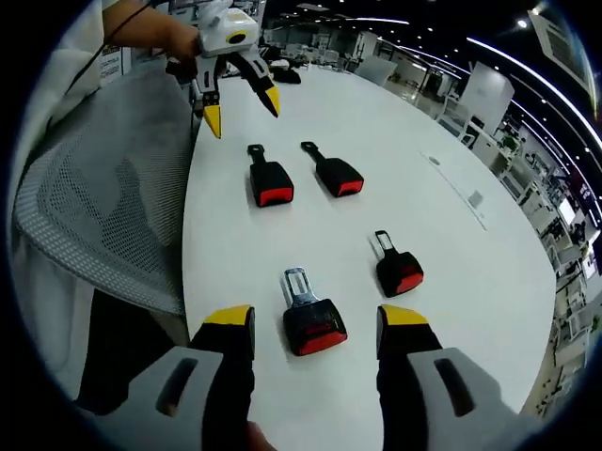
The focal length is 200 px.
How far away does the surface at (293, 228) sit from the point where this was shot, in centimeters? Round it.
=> 26 cm.
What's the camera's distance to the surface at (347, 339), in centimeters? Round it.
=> 18 cm.
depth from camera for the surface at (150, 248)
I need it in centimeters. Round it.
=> 17 cm.
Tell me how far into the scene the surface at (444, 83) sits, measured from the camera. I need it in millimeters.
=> 3813 mm.
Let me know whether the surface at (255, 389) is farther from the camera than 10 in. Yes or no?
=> No.
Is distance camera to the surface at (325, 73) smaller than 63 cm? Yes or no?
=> No.
